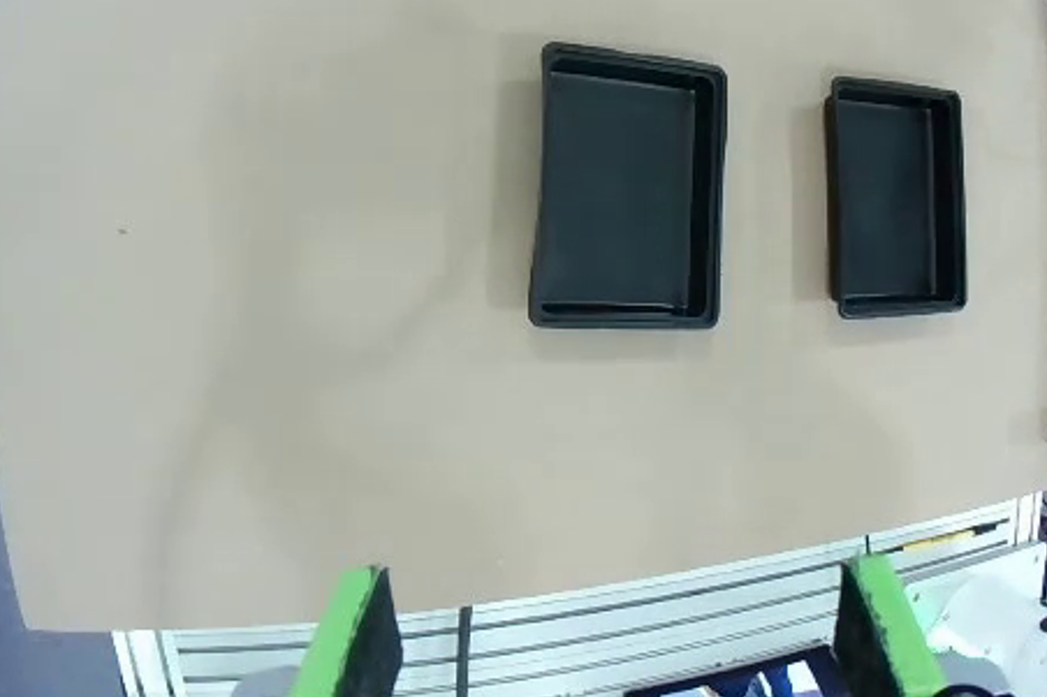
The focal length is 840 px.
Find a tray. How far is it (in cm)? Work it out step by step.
Pixel: (633, 121)
Edge pixels: (622, 327), (633, 56)
Span in pixels = sqrt((633 - 622)**2 + (327 - 56)**2) = 271 px
Real span ~ 18.8 cm
Distance = focal length * real span / span in pixels = 840 * 18.8 / 271 = 58.3 cm
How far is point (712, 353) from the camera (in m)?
0.627
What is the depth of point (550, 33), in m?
0.562
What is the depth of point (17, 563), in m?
0.456
